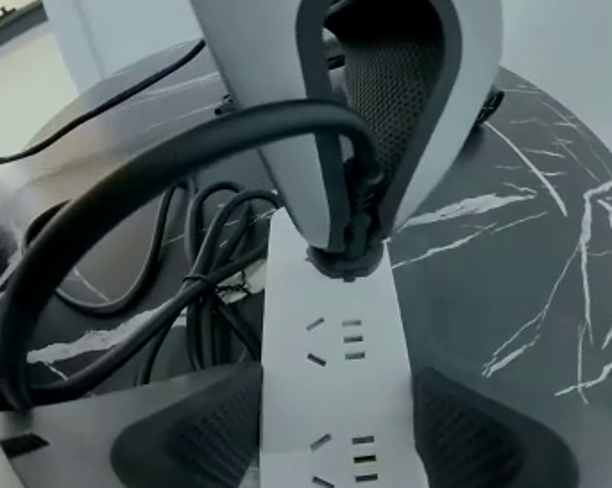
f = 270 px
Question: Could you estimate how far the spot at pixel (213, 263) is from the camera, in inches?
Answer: about 5.5 inches

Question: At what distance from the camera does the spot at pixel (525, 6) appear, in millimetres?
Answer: about 271 millimetres

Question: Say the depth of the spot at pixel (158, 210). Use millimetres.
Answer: about 166 millimetres

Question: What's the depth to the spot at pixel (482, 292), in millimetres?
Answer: about 133 millimetres

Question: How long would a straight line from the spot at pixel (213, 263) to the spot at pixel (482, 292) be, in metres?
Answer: about 0.149 metres

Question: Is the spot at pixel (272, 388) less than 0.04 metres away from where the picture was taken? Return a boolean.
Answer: false

